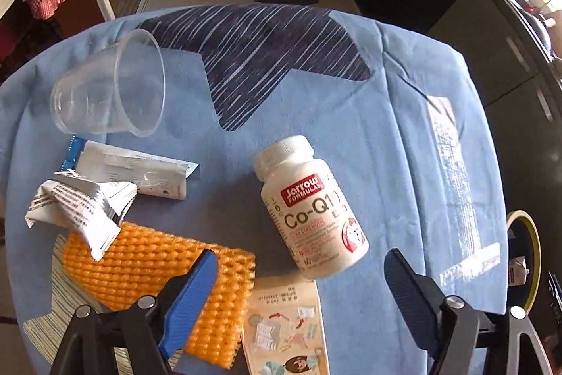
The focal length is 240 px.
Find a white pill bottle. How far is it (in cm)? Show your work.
Pixel: (311, 207)
Opposite edges: (274, 143), (342, 271)
Size in the image = √((342 - 274)² + (271 - 143)²) = 145 px
Physical size ≈ 8.3 cm
Depth = focal length · physical size / size in the image = 240 · 8.3 / 145 = 13.7 cm
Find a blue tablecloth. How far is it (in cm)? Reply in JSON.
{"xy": [403, 136], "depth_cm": 21.1}
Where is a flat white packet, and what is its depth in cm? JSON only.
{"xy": [137, 171], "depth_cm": 13.2}
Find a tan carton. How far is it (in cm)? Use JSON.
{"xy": [289, 342], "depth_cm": 14.2}
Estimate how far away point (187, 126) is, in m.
0.169
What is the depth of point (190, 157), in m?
0.166
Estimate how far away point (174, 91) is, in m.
0.170
